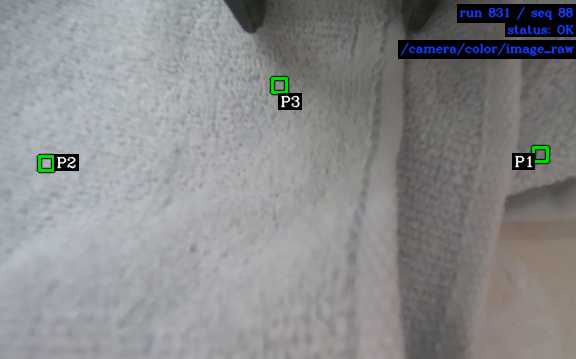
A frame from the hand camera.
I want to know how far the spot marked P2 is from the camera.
about 0.088 m
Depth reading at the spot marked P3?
about 0.098 m
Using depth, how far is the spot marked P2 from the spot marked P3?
about 0.057 m
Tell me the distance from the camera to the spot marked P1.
about 0.079 m
